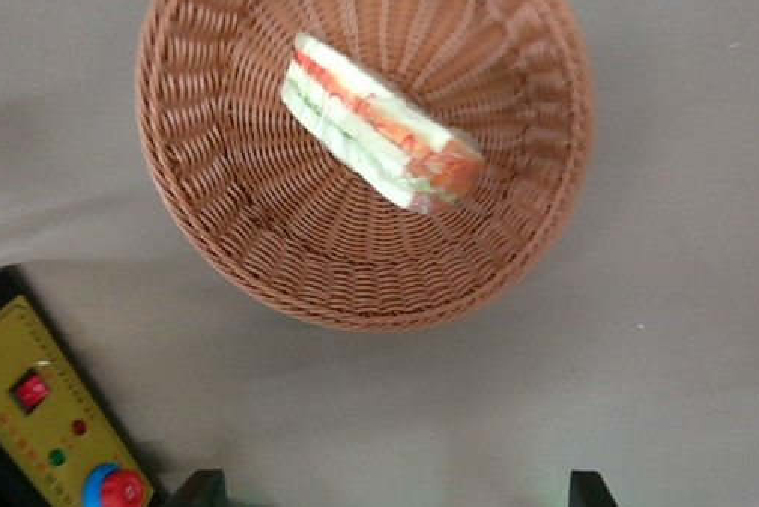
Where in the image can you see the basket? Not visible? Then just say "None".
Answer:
(247,248)
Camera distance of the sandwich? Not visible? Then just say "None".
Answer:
around 33.1 cm
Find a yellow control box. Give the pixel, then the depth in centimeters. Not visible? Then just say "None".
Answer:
(44,429), 45.3 cm
